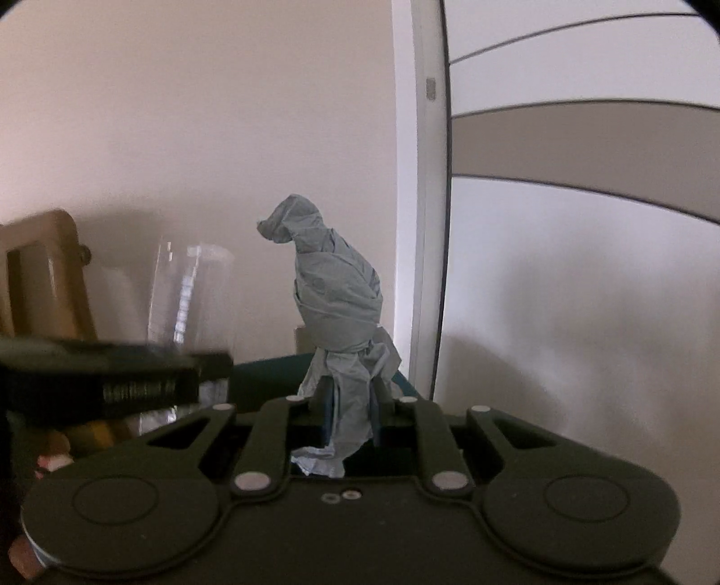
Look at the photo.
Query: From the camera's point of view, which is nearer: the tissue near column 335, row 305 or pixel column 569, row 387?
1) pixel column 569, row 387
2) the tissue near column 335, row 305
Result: 2
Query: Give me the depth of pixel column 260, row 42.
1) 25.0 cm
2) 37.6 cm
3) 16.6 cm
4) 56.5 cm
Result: 2
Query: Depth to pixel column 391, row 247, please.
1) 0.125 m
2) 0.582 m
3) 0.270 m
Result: 2
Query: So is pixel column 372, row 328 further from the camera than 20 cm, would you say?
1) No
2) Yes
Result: 1
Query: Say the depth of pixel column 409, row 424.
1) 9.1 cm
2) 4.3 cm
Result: 1
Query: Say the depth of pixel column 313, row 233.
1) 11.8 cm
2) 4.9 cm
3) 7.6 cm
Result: 1
